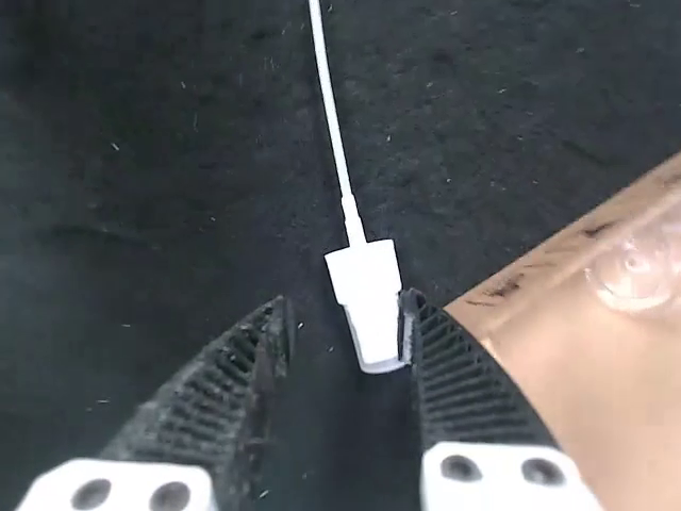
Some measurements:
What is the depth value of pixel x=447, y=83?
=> 18.2 cm
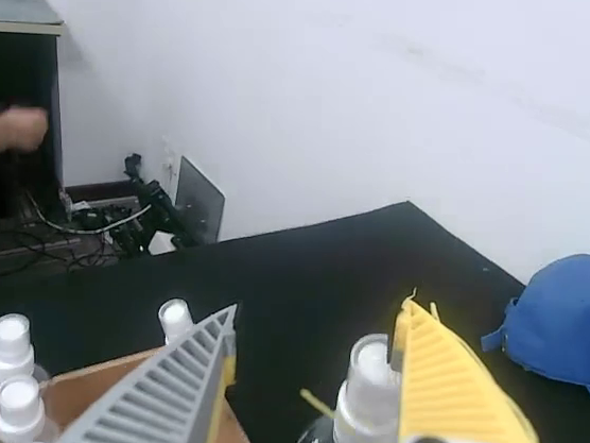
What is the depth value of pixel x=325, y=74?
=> 104.6 cm
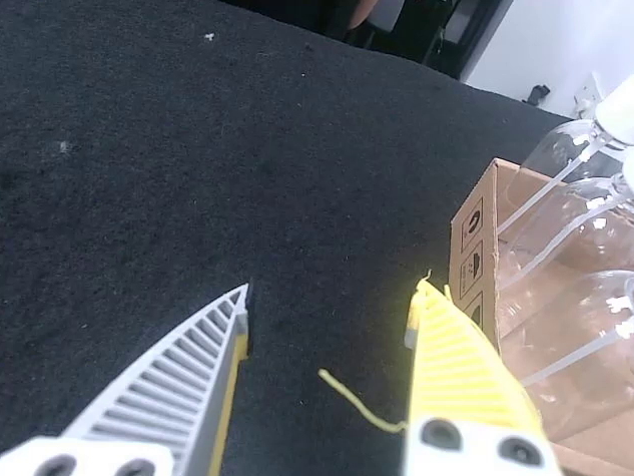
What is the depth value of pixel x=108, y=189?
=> 24.8 cm
